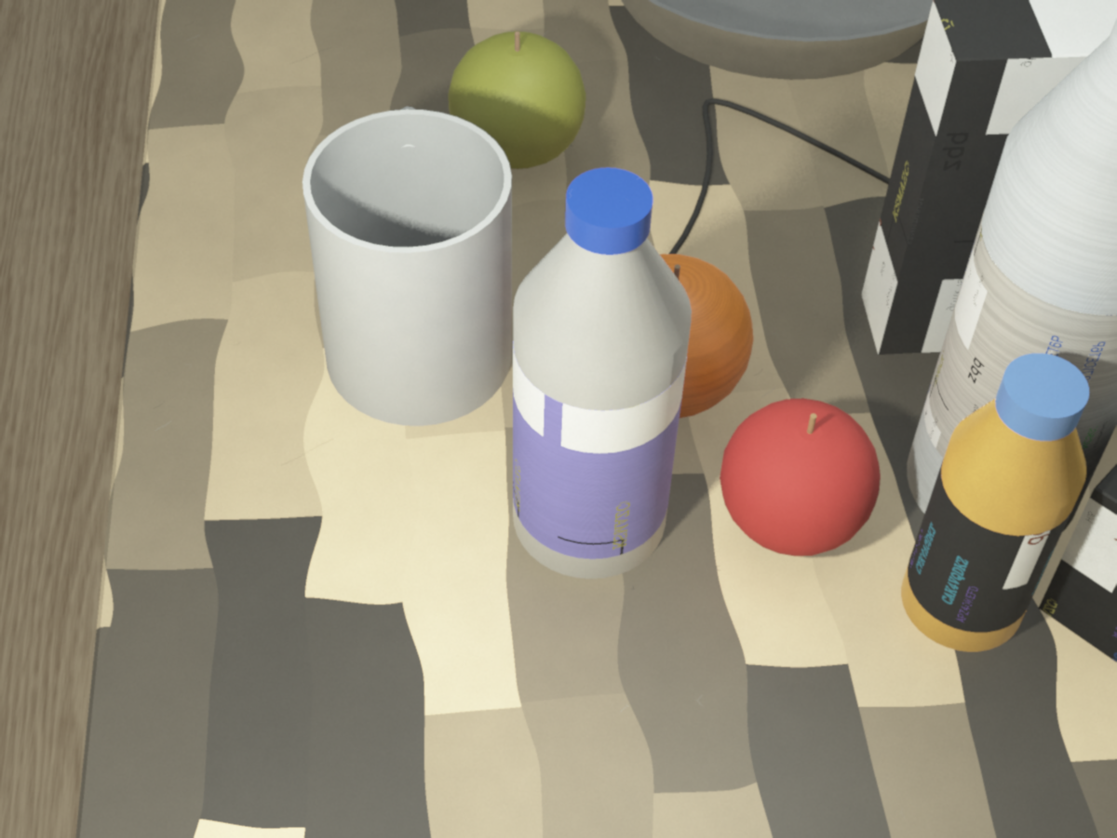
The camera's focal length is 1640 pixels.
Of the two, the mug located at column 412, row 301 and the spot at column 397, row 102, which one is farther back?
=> the spot at column 397, row 102
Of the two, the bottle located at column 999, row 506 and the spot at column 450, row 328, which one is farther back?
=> the spot at column 450, row 328
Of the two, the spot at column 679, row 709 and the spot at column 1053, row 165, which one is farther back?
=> the spot at column 679, row 709
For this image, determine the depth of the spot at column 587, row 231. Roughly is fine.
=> 562 millimetres
